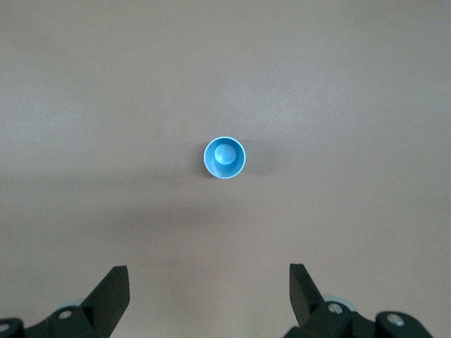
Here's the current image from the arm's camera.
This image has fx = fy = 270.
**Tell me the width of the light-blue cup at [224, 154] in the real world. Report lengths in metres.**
0.087 metres.

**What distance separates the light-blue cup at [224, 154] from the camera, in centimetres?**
60.3 centimetres.

